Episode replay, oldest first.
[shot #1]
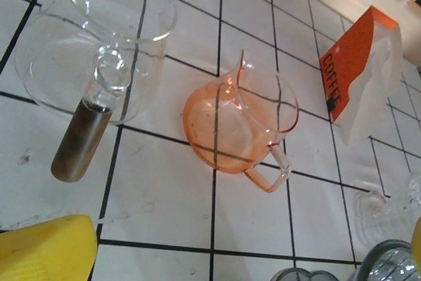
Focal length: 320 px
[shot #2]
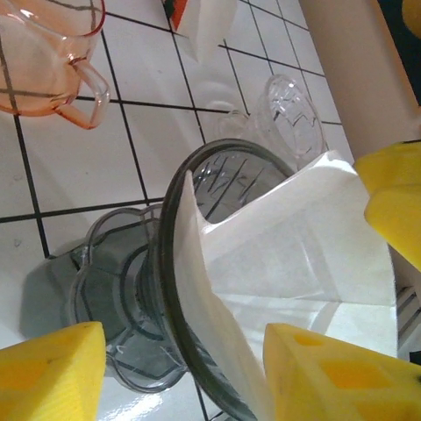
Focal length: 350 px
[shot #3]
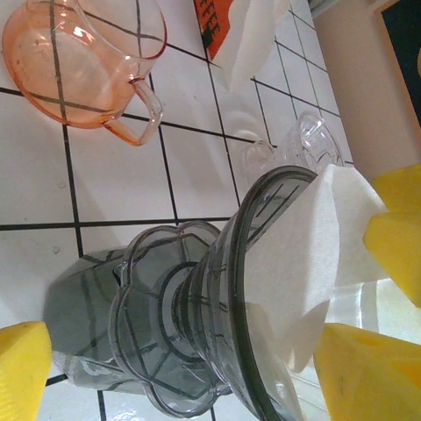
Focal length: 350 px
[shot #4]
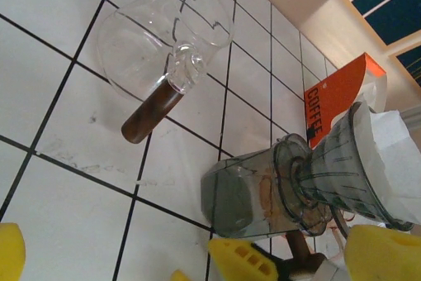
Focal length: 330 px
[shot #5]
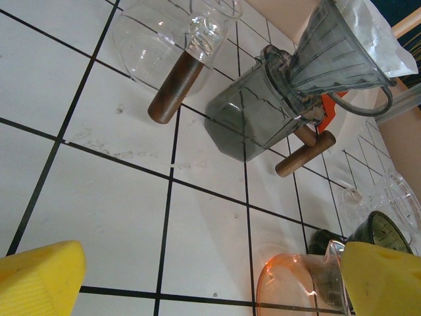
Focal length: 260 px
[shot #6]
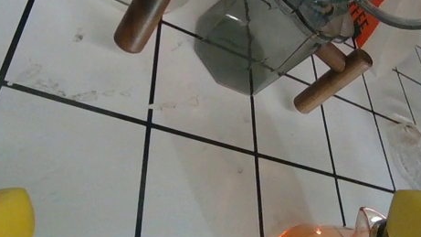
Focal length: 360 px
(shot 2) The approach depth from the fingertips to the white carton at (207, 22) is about 36.3 centimetres.
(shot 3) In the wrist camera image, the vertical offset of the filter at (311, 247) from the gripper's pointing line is 1.9 centimetres up.
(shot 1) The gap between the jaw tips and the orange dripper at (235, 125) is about 28.3 centimetres.
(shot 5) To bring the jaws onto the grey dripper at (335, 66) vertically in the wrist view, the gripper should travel 4.7 centimetres up.
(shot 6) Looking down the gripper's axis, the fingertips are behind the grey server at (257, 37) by 19.4 centimetres.
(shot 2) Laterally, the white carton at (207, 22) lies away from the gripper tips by 2.8 centimetres to the right.
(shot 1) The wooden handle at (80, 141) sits 15.5 centimetres from the gripper's fingertips.
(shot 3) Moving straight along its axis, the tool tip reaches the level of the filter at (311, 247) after 1.7 centimetres.
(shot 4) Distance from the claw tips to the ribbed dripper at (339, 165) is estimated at 19.7 centimetres.
